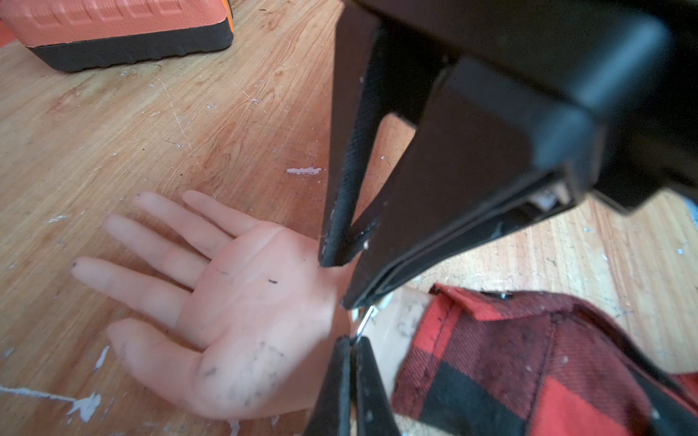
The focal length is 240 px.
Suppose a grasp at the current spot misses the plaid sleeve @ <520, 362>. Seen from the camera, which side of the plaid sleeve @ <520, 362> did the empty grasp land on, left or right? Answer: Left.
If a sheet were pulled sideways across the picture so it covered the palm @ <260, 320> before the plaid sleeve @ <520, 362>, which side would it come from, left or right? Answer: Left.
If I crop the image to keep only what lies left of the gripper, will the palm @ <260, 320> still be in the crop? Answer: Yes.
